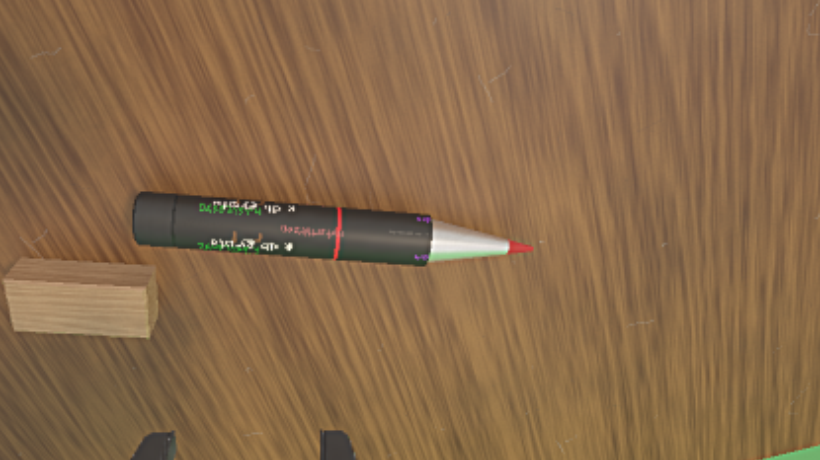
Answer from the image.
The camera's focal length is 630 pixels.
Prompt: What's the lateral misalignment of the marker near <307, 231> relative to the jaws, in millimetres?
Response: right by 11 mm

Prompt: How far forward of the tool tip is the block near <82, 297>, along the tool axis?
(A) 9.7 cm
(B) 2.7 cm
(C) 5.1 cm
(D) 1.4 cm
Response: A

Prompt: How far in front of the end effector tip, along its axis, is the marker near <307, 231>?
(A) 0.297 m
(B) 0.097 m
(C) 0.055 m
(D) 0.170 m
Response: B

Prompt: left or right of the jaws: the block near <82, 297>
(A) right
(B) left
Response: B

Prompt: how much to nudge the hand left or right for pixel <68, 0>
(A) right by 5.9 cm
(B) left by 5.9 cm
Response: B

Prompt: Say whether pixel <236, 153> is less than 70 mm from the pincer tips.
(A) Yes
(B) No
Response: B

